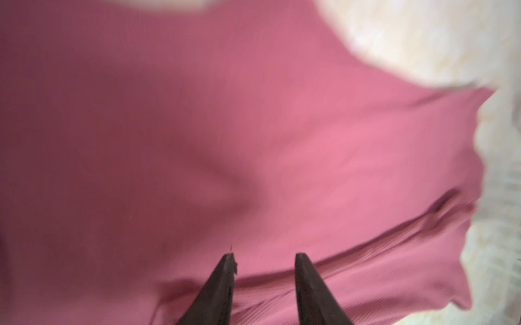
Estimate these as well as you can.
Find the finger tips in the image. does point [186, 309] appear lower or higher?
Point [186, 309] is lower in the image.

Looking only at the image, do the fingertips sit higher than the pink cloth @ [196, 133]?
No.

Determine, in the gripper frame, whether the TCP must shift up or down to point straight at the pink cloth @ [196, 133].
It's up in the gripper's frame.

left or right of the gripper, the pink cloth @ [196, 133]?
Hmm, left.

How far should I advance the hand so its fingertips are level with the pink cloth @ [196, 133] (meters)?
0.041 m ahead.

